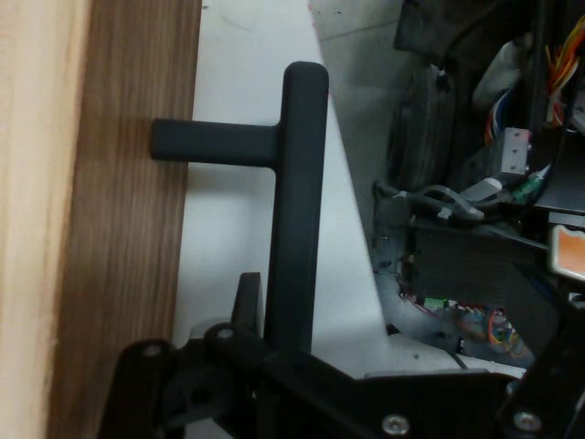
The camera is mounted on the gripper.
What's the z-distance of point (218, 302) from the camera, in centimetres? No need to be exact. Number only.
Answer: 23
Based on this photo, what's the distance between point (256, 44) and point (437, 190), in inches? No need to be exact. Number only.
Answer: 14
